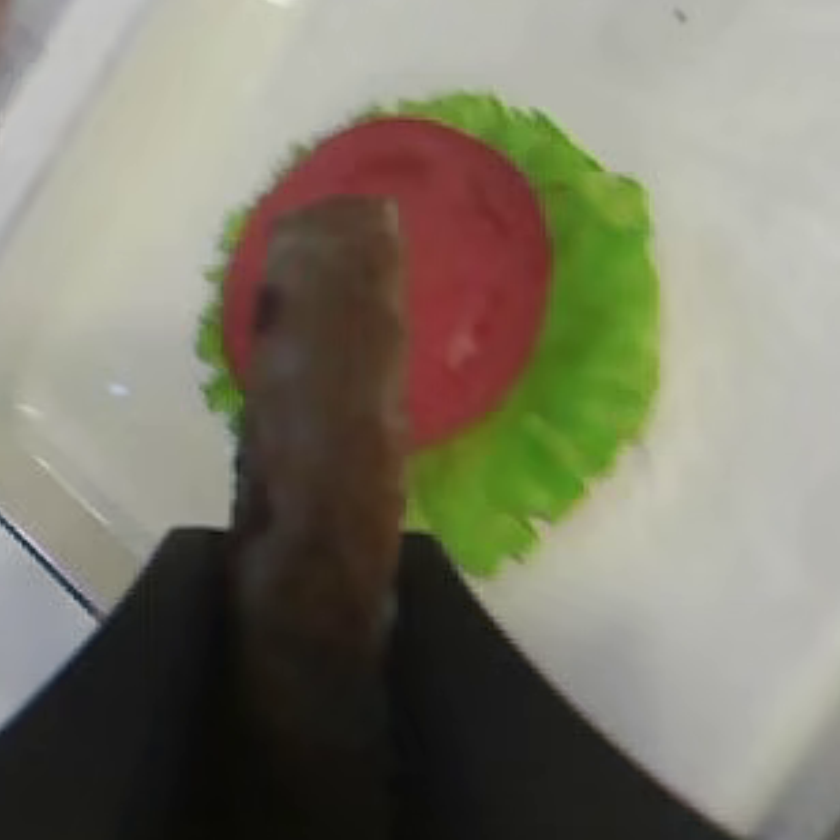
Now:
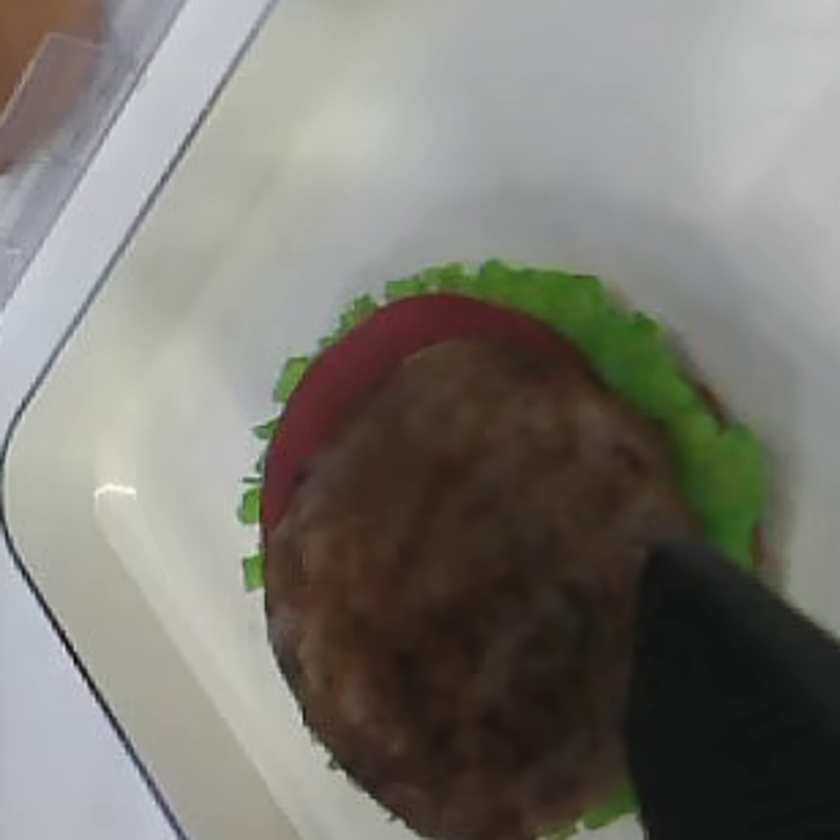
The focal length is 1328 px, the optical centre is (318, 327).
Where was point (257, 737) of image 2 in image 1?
hidden
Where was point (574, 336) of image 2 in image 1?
[485, 130]
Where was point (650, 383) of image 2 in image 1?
[553, 149]
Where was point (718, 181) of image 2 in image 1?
[576, 22]
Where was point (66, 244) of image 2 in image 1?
out of view
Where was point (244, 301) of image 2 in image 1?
[161, 208]
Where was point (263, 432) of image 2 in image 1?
[211, 269]
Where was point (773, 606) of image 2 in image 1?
on the gripper
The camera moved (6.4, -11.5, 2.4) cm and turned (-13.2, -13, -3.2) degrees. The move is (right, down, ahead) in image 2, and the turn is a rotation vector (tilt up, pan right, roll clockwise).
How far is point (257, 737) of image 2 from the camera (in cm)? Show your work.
Match in image 1: hidden, so can't triangulate
Depth: about 33.0 cm
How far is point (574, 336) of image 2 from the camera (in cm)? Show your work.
Match in image 1: (485, 130)
Lens distortion: small
Corrected for the turn = (485, 130) rotated by (13.2, 13, 3.2) degrees = (851, -203)
Parallax in y = -203 - 336 = -539 px
Pixels from centre = -203 - 327 = -530 px
Depth = (focal length * move down - pixels from centre * move ahead) / parallax = (1328 * (-11.5) - (-530) * 2.4) / (-539) = (-15272 - (-1272)) / (-539) = -14000 / (-539) = 26.0 cm
